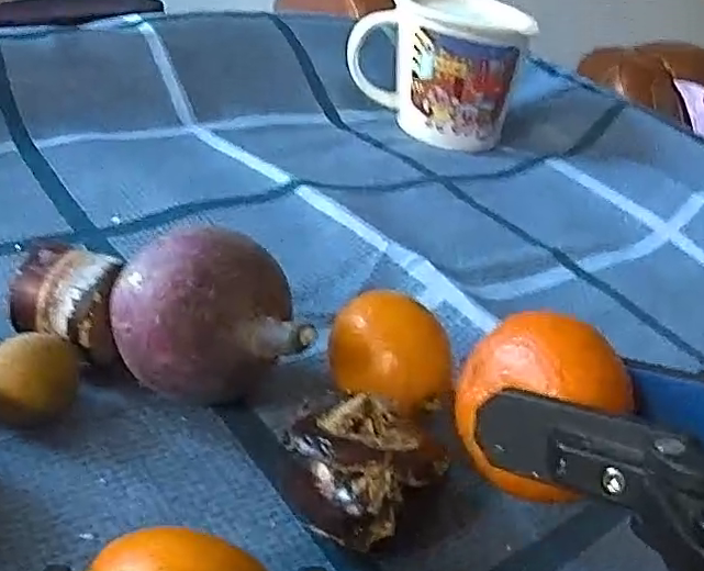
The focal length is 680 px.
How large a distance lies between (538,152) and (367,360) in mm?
326

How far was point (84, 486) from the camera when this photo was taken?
0.155 metres

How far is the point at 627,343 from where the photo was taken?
27.8 cm

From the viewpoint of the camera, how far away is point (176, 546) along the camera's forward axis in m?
0.102

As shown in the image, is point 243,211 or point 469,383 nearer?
point 469,383

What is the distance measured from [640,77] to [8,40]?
2407mm

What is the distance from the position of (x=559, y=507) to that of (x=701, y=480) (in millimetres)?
84

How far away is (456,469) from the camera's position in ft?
0.624

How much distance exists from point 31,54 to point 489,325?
1.027 feet

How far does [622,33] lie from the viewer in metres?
2.623

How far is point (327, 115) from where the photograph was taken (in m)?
0.460

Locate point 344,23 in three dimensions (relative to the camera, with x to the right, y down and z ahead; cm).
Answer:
(0.4, -20.6, 50.7)

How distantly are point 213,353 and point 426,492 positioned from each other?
6.4 cm

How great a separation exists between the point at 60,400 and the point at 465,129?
0.350 meters

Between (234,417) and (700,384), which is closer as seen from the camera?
(700,384)

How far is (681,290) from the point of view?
33.5 centimetres

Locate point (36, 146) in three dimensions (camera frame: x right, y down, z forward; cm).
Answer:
(-16.5, -8.1, 33.4)

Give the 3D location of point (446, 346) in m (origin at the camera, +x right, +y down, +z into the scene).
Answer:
(0.028, 0.017, 0.198)

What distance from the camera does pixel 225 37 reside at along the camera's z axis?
44.2 centimetres

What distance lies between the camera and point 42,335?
0.173 meters

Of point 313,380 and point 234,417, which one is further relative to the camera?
point 313,380

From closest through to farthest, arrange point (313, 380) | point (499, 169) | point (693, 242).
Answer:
point (313, 380)
point (693, 242)
point (499, 169)

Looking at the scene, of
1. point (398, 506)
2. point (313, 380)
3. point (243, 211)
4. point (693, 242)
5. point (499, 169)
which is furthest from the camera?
point (499, 169)
